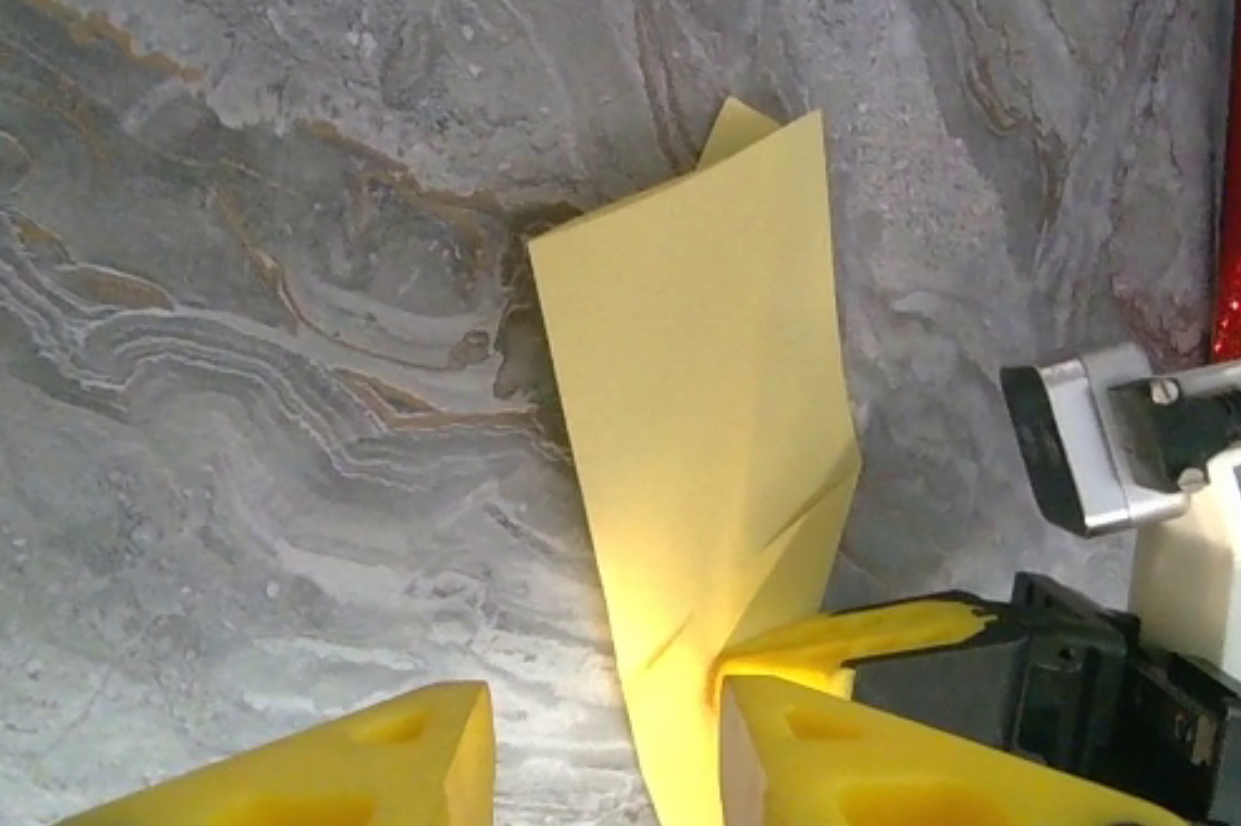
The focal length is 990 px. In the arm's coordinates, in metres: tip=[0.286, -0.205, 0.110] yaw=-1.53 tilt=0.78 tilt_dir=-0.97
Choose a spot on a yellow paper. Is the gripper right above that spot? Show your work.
Yellow paper: pixel (688, 295)
Going straight down, the gripper lands at: (235, 540)
Error right in the picture ≈ 0.096 m
Error up in the picture ≈ 0.041 m
Picture right, in the arm's axes = (cos(yaw), sin(yaw)) = (cos(-1.53), sin(-1.53)) = (0.041, -0.999)
Picture up, in the arm's axes = (-sin(yaw), cos(yaw)) = (0.999, 0.041)
Move = error right · picture right + error up · picture up = 0.096 · (0.041, -0.999) + 0.041 · (0.999, 0.041) = (0.045, -0.094) m
Goal = tip + move = (0.286, -0.205) + (0.045, -0.094) = (0.331, -0.299) m
Length of the move = √(0.045² + (-0.094)²) = 0.104 m
Lined up (within 0.02 m)? 0.104 ≥ 0.02, so no
